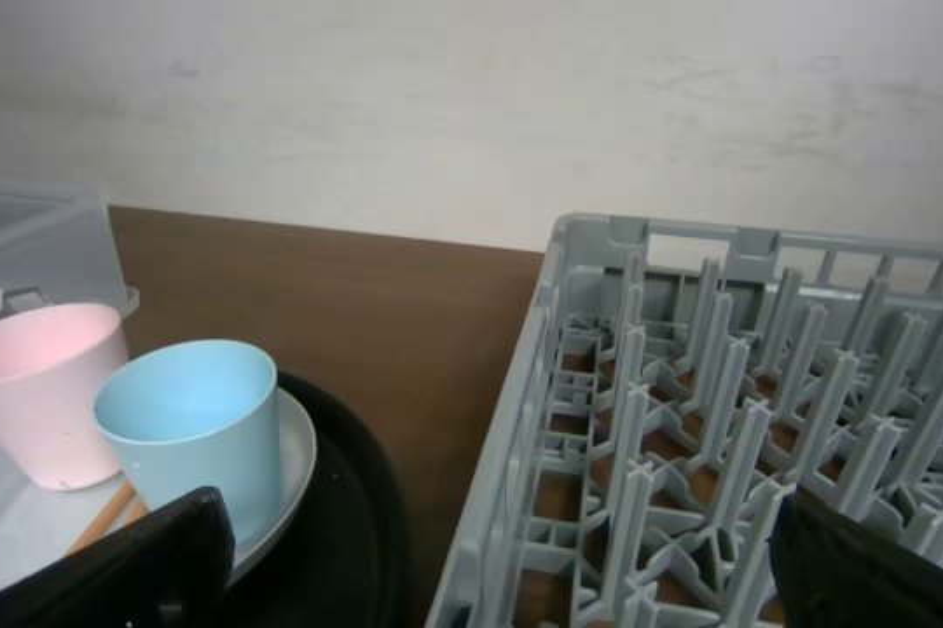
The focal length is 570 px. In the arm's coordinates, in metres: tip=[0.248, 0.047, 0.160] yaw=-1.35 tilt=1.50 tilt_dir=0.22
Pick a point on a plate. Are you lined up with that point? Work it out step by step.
Plate: at (16, 522)
Spot straight below the gripper: below the picture
Gap right in the picture: about -0.250 m
Gap up in the picture: about 0.138 m
Picture right, in the arm's axes = (cos(yaw), sin(yaw)) = (cos(-1.35), sin(-1.35)) = (0.219, -0.976)
Picture up, in the arm's axes = (-sin(yaw), cos(yaw)) = (0.976, 0.219)
Move = gap right * picture right + gap up * picture up = -0.250 * (0.219, -0.976) + 0.138 * (0.976, 0.219) = (0.080, 0.274) m
New position = tip + move = (0.248, 0.047) + (0.080, 0.274) = (0.328, 0.321) m
Distance to move = sqrt(0.080^2 + 0.274^2) = 0.285 m
Lined up (within 0.02 m)? 0.285 >= 0.02, so no
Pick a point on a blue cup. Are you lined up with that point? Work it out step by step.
Blue cup: at (185, 403)
Spot straight below the gripper: below the picture
Gap right in the picture: about -0.159 m
Gap up in the picture: about 0.164 m
Picture right, in the arm's axes = (cos(yaw), sin(yaw)) = (cos(-1.35), sin(-1.35)) = (0.219, -0.976)
Picture up, in the arm's axes = (-sin(yaw), cos(yaw)) = (0.976, 0.219)
Move = gap right * picture right + gap up * picture up = -0.159 * (0.219, -0.976) + 0.164 * (0.976, 0.219) = (0.125, 0.191) m
New position = tip + move = (0.248, 0.047) + (0.125, 0.191) = (0.373, 0.238) m
Distance to move = sqrt(0.125^2 + 0.191^2) = 0.228 m
Lined up (within 0.02 m)? 0.228 >= 0.02, so no
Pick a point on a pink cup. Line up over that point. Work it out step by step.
Pink cup: at (55, 368)
Spot straight below the gripper: below the picture
Gap right in the picture: about -0.211 m
Gap up in the picture: about 0.155 m
Picture right, in the arm's axes = (cos(yaw), sin(yaw)) = (cos(-1.35), sin(-1.35)) = (0.219, -0.976)
Picture up, in the arm's axes = (-sin(yaw), cos(yaw)) = (0.976, 0.219)
Move = gap right * picture right + gap up * picture up = -0.211 * (0.219, -0.976) + 0.155 * (0.976, 0.219) = (0.105, 0.240) m
New position = tip + move = (0.248, 0.047) + (0.105, 0.240) = (0.353, 0.287) m
Distance to move = sqrt(0.105^2 + 0.240^2) = 0.262 m
Already lined up (within 0.02 m)? 0.262 >= 0.02, so no
